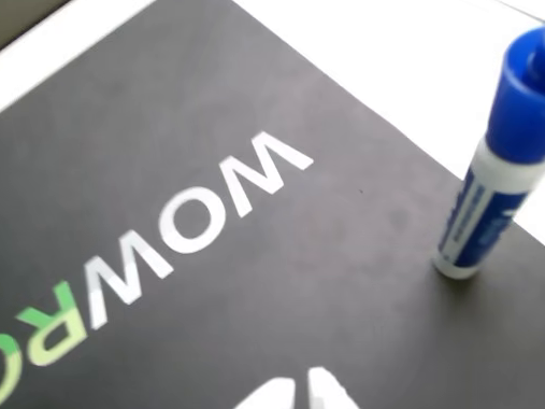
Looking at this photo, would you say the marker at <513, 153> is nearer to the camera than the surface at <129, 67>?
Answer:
Yep.
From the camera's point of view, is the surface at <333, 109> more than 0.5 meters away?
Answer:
Nope.
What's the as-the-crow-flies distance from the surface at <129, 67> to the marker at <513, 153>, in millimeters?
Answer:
261 millimeters.
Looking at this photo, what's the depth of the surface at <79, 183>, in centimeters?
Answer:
23.9 centimeters.
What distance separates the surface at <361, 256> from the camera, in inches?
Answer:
6.7 inches.
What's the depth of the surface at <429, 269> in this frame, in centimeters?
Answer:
16.0 centimeters.
